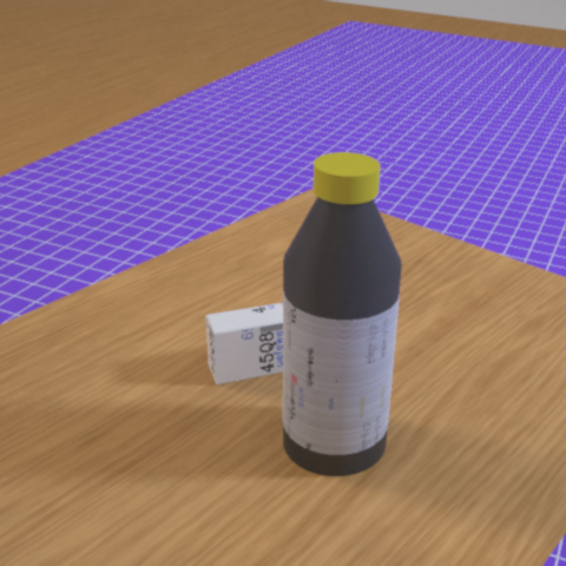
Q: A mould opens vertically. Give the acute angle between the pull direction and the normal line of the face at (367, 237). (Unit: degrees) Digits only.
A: 64
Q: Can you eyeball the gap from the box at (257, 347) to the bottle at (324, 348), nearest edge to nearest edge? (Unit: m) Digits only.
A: 0.040
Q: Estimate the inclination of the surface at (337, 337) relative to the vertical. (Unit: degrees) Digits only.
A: 0
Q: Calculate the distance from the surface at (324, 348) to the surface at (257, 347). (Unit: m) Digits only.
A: 0.108
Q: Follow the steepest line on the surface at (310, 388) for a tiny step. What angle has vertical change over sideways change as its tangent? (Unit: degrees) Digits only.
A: 90
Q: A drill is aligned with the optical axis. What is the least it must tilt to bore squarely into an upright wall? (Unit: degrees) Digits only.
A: 30
